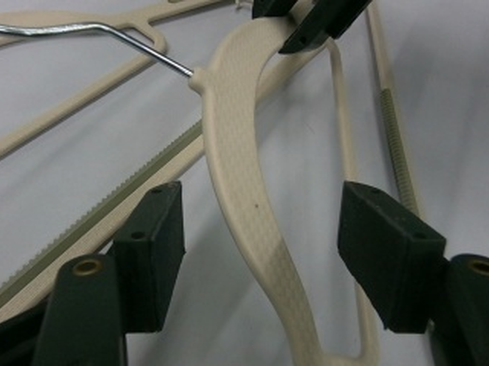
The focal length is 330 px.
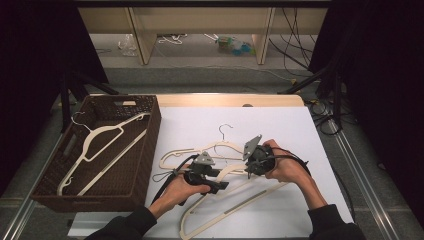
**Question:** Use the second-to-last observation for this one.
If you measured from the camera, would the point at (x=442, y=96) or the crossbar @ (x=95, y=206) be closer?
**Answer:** The crossbar @ (x=95, y=206).

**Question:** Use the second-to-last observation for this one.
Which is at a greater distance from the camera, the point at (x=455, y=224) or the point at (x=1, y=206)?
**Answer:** The point at (x=455, y=224).

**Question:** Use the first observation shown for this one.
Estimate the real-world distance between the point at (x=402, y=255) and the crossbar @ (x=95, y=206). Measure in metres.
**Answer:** 0.108 meters.

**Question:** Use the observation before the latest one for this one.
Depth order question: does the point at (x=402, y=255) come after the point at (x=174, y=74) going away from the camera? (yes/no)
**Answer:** No.

